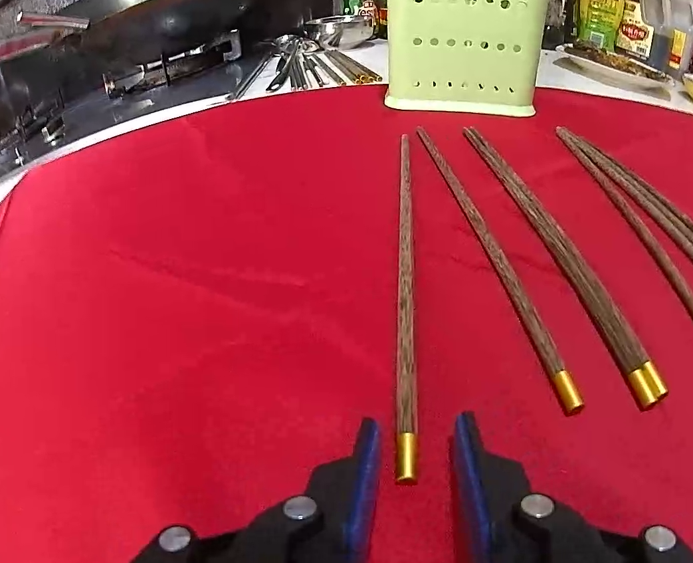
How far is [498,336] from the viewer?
153mm

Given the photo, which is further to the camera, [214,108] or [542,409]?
[214,108]

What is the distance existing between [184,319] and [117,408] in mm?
51

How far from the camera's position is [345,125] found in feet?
1.068

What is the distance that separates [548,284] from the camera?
17.1 cm

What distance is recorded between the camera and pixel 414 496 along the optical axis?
0.364 feet

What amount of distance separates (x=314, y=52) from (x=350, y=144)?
435 mm

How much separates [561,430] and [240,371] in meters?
0.121

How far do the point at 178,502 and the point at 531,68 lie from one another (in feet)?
1.279

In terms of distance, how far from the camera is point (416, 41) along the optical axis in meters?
0.306

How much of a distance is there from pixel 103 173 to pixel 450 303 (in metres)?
0.346

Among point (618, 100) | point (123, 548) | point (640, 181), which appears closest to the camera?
point (123, 548)

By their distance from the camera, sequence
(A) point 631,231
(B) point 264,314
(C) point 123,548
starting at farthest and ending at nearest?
(A) point 631,231, (B) point 264,314, (C) point 123,548

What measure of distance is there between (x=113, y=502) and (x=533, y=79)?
1.350 ft

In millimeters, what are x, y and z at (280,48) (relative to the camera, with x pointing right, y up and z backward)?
(-133, 417, -646)

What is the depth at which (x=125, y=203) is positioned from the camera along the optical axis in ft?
0.909

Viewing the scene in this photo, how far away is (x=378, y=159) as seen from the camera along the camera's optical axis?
27.2 centimetres

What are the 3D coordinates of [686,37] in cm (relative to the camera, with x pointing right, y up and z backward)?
(69.2, 58.1, -54.3)

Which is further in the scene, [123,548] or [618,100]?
[618,100]

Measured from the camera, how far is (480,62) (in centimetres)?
30.8

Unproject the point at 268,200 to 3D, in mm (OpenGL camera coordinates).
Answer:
(-48, 50, -246)

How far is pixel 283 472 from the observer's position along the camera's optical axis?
0.122 metres

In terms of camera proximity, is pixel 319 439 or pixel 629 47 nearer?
pixel 319 439
